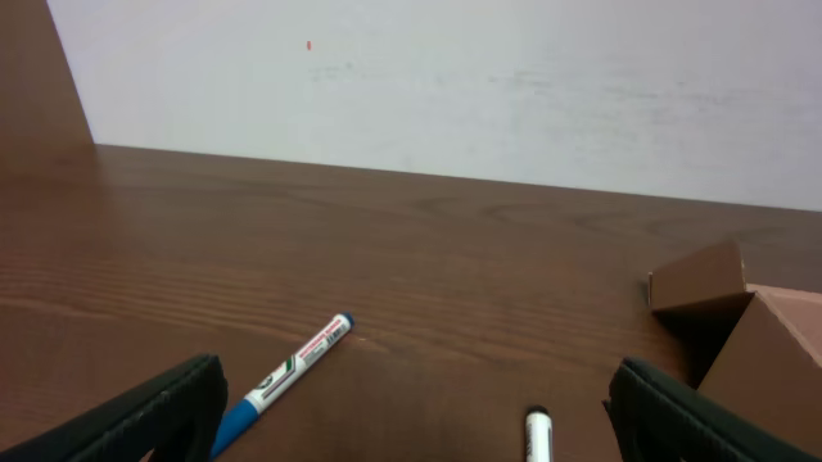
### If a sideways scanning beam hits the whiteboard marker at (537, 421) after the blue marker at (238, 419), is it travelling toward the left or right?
right

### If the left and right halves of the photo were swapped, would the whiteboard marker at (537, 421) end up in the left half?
yes

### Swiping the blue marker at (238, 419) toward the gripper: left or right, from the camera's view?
right

